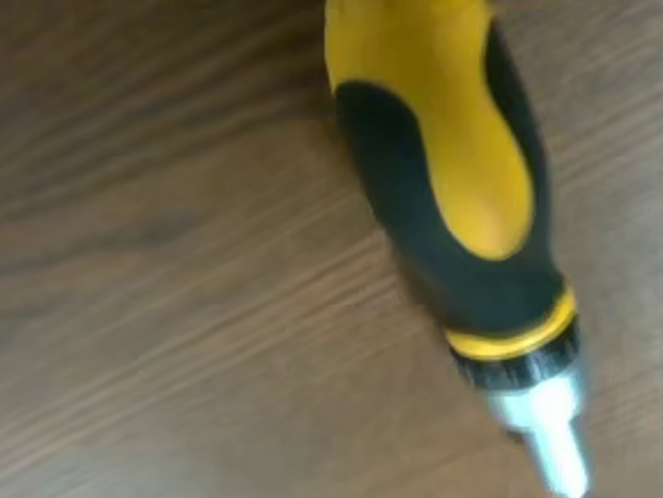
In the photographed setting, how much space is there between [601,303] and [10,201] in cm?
12.2

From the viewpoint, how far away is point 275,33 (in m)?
0.137

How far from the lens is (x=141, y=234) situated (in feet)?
0.520

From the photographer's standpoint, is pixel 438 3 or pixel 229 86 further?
pixel 229 86

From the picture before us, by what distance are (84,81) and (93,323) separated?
53mm

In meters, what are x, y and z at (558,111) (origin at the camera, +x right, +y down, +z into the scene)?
(0.042, -0.025, 0.133)

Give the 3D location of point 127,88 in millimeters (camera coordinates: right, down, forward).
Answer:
(-37, -30, 147)

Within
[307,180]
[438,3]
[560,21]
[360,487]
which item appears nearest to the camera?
[438,3]

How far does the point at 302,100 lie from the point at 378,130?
33mm

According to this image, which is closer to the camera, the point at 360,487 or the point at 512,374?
the point at 512,374

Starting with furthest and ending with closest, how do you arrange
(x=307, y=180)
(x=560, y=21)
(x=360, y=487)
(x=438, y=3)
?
(x=360, y=487), (x=307, y=180), (x=560, y=21), (x=438, y=3)

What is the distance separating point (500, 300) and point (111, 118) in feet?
0.268

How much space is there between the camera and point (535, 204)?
0.382 feet

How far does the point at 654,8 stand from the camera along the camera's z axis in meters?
0.124

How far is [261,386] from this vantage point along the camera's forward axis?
6.63 inches

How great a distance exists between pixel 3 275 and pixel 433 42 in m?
0.110

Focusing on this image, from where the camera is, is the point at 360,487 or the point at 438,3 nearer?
the point at 438,3

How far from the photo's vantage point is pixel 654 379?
151mm

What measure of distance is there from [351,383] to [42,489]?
0.085m

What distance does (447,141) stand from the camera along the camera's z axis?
4.30 inches

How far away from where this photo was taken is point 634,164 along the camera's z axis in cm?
13.5

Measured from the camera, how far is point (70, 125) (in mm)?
152

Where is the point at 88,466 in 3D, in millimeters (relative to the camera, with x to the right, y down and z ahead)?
(-58, 53, 186)
